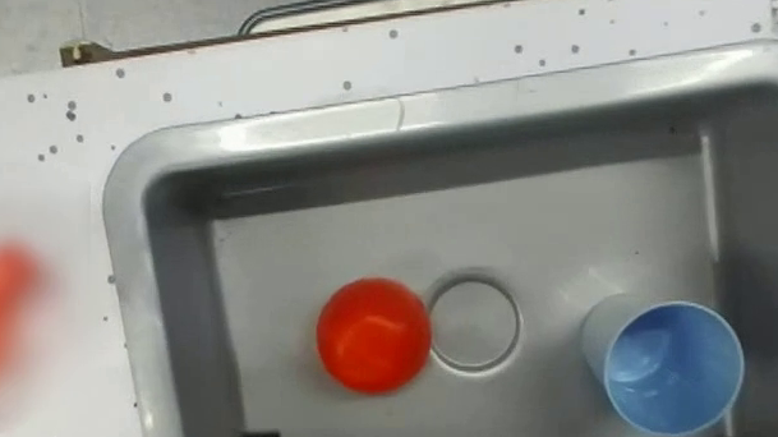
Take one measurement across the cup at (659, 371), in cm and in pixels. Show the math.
Real size ≈ 4.5 cm
Opposite edges: (652, 432), (668, 302)
Size in the image = √((668 − 652)² + (432 − 302)²) = 131 px
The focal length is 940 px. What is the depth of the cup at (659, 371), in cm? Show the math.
Depth = focal length × real size / size in the image = 940 × 4.5 / 131 = 32.3 cm
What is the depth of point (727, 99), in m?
0.310
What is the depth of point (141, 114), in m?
0.318
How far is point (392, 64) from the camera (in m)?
0.304
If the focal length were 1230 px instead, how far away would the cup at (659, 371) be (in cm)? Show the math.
Depth = focal length × real size / size in the image = 1230 × 4.5 / 131 = 42.3 cm
